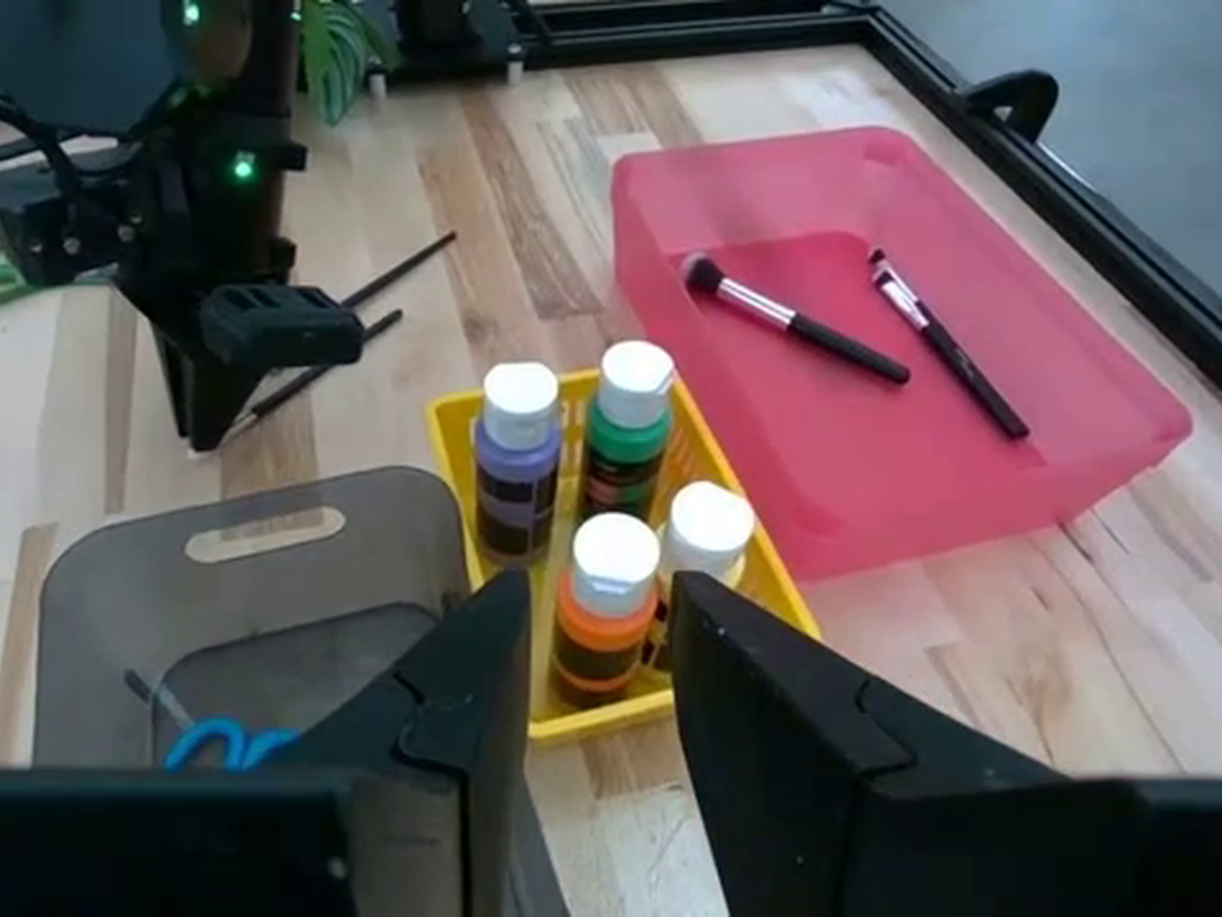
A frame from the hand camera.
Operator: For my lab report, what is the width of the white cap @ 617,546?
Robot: 26 millimetres
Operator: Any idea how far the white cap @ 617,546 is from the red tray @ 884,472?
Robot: 218 millimetres
